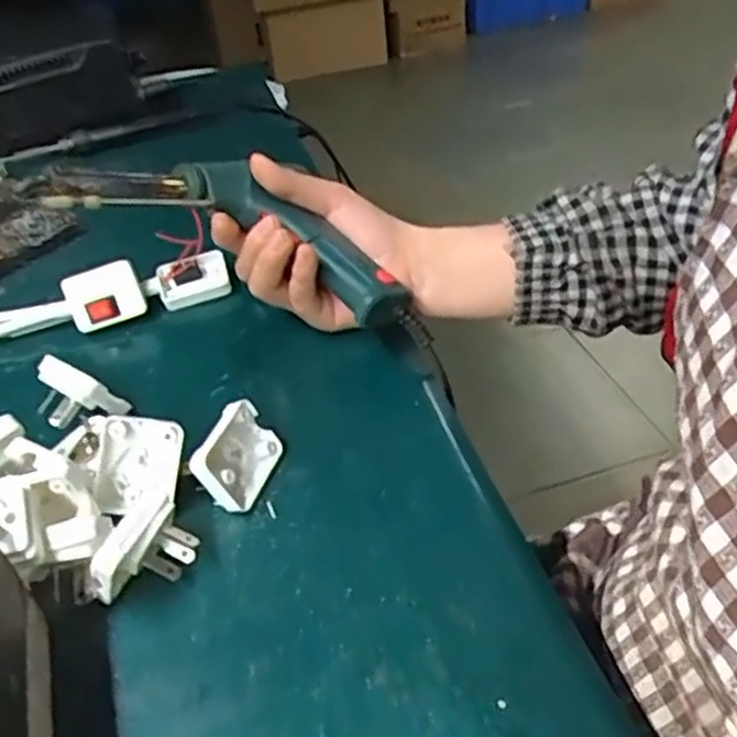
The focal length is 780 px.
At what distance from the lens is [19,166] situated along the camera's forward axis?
733 millimetres

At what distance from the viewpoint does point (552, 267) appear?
45.5 cm

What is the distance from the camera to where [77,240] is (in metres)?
0.62

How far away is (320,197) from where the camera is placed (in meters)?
0.47

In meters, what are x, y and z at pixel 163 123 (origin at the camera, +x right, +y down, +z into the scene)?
(-0.200, -0.239, 0.756)

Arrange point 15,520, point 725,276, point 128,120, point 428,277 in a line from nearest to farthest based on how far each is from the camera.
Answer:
point 725,276 < point 15,520 < point 428,277 < point 128,120

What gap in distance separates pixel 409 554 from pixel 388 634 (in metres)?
0.04

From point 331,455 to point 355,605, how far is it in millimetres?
92

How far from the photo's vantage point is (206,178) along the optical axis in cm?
45.1

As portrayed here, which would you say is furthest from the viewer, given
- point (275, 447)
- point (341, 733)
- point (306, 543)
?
point (275, 447)

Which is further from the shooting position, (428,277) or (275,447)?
(428,277)

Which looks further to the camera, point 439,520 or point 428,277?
point 428,277

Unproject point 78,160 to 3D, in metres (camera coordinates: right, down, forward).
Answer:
(-0.283, -0.204, 0.758)

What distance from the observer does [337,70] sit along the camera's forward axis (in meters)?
2.49

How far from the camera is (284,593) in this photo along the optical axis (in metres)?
0.35

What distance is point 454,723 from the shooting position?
0.967 ft

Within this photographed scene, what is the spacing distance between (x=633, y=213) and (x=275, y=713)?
12.47 inches

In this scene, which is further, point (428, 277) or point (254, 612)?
point (428, 277)

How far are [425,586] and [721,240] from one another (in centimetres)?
18.6

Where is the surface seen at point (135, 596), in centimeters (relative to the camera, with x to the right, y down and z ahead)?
(-10.7, 10.5, 35.7)

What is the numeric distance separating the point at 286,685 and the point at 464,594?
8.4cm

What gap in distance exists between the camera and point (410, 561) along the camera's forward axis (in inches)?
13.95

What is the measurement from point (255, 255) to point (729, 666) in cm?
32.1
